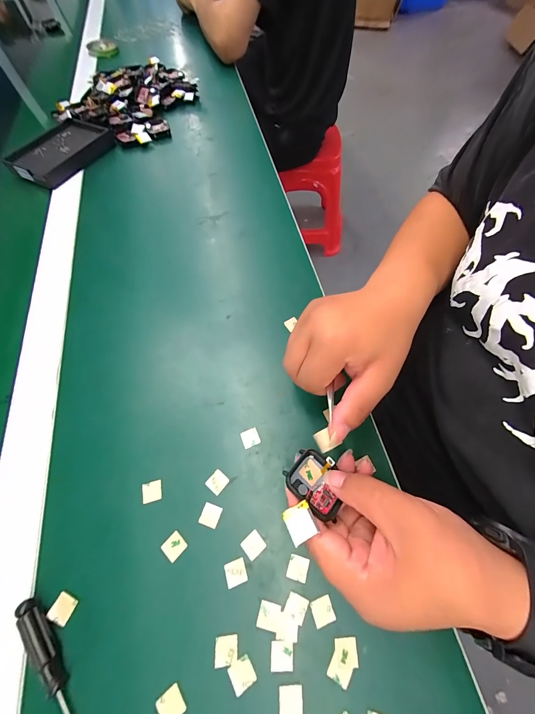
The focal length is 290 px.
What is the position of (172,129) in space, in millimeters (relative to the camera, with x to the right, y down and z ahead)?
(-172, -423, 522)

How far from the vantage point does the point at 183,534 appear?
25.9 centimetres

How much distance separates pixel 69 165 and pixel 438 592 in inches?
26.07

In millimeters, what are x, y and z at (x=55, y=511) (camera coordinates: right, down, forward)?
(-171, 124, 268)

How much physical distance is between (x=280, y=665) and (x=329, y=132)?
1232mm

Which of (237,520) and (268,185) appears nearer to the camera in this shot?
(237,520)

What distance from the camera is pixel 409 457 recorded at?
0.348m

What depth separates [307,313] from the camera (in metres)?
0.241

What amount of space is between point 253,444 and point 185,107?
650mm

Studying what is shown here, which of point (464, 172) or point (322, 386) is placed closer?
point (322, 386)

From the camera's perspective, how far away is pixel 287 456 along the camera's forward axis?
0.278m

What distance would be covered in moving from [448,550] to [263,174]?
0.507m

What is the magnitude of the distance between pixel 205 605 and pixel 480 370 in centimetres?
30.3

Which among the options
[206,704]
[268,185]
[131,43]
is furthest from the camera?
[131,43]

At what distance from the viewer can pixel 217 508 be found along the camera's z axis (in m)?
0.265

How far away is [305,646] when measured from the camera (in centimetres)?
22.5

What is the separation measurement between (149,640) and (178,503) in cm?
8.6

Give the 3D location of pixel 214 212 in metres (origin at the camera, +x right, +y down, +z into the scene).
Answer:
(-0.075, -0.215, 0.419)

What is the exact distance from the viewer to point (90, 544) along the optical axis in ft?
0.854

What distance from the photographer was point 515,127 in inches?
8.03

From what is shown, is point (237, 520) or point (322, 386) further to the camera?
point (237, 520)

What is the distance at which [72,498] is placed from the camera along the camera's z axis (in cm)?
27.2

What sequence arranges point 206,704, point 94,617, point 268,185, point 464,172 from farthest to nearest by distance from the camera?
point 268,185, point 464,172, point 94,617, point 206,704
